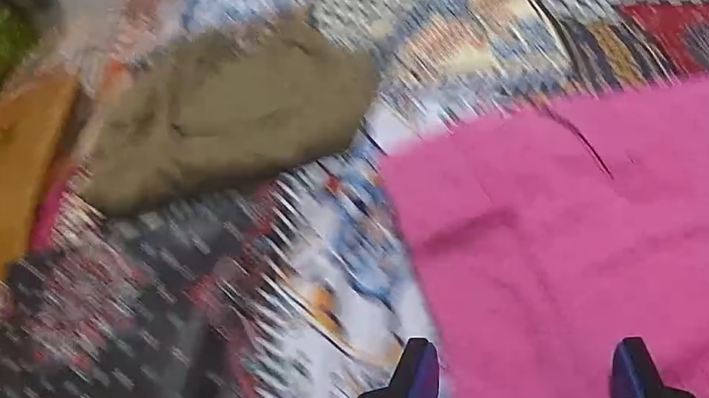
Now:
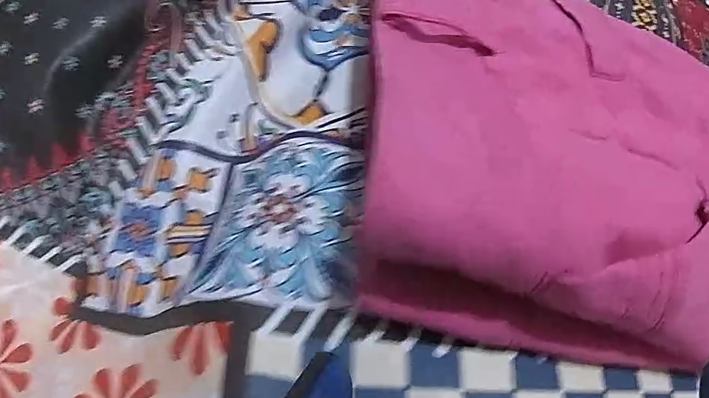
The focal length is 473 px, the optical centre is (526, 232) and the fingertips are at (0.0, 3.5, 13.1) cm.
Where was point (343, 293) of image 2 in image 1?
out of view
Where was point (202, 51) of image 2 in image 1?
[277, 328]
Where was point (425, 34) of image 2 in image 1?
[454, 235]
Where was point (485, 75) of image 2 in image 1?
[521, 244]
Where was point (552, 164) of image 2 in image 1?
[603, 315]
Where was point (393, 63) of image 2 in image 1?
[440, 286]
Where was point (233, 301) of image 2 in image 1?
out of view
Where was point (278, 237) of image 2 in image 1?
out of view
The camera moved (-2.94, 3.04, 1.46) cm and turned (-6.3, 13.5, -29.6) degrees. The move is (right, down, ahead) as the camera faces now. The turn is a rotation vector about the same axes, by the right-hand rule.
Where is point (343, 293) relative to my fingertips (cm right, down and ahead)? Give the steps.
In image 1: out of view, so can't triangulate
Depth ≈ 12.5 cm
Right of the camera ≈ -5.2 cm
Down from the camera ≈ 1.7 cm
From the fingertips = (right, down, depth) − fingertips = (-5.2, 1.7, 12.5) − (0.0, 3.5, 13.1) = (-5.2, -1.8, -0.6) cm
Between the fingers? no
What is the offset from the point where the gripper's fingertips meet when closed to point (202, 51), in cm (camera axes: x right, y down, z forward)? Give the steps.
In image 1: (277, 328)
Lens distortion: too large to triangulate
Depth ≈ 17.3 cm
Right of the camera ≈ -15.4 cm
Down from the camera ≈ -8.6 cm
From the fingertips = (right, down, depth) − fingertips = (-15.4, -8.6, 17.3) − (0.0, 3.5, 13.1) = (-15.4, -12.1, 4.2) cm
Between the fingers? no
